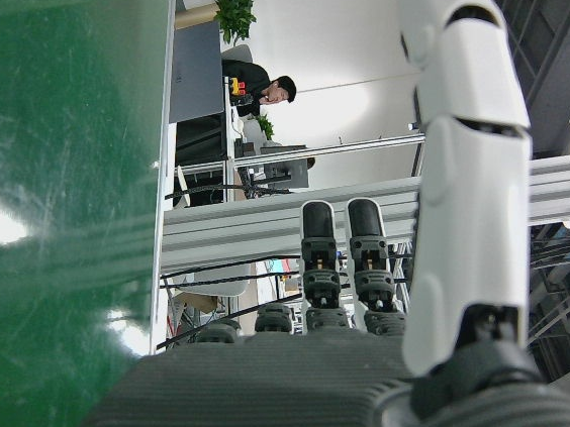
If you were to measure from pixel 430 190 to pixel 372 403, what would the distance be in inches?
1.56

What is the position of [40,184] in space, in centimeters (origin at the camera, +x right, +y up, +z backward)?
(-9.4, 1.1, -17.9)

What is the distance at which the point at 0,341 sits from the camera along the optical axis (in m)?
0.141

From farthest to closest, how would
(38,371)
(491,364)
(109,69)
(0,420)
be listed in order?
(109,69) > (38,371) > (0,420) > (491,364)

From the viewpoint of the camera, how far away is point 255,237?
48.0cm

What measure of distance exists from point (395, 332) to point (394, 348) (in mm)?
88

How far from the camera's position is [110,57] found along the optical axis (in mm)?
273

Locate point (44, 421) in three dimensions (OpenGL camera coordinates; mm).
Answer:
(-83, -72, -162)

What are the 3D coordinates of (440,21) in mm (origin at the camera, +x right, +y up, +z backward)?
(31, 38, -93)

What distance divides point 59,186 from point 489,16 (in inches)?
6.71

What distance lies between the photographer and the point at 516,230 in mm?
79

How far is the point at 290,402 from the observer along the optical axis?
85mm

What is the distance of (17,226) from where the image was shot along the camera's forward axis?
0.159 meters

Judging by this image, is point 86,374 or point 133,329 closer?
point 86,374

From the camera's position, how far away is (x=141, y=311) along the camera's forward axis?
277 millimetres

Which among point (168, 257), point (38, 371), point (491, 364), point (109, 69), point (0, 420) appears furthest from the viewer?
point (168, 257)

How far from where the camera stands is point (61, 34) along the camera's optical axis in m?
0.212

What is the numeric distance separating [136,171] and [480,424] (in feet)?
0.869

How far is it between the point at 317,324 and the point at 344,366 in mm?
107

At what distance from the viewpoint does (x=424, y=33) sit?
9.6 centimetres

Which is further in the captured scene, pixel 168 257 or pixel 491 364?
pixel 168 257

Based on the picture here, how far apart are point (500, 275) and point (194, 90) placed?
112.3 centimetres

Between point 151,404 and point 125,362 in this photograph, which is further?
point 125,362
